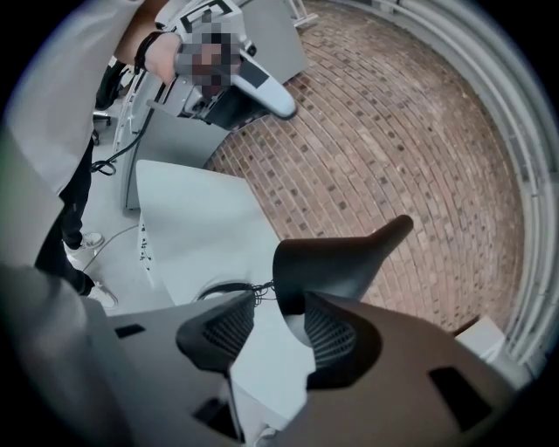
Q: Between the spot at [199, 251] and the spot at [272, 101], which is nearer the lens? Answer in a sentence.
A: Between the spot at [272, 101] and the spot at [199, 251], the one that comes first in depth is the spot at [272, 101].
Q: Compute the norm of the vector from the spot at [198, 286] to the spot at [396, 158]. [cm] Answer in a sentence.
A: The real-world distance between the spot at [198, 286] and the spot at [396, 158] is approximately 92.9 centimetres.
Q: What's the range from the camera to the spot at [359, 144]? [cm] Answer in a sentence.
A: Relative to the camera, the spot at [359, 144] sits at a depth of 53.0 centimetres.
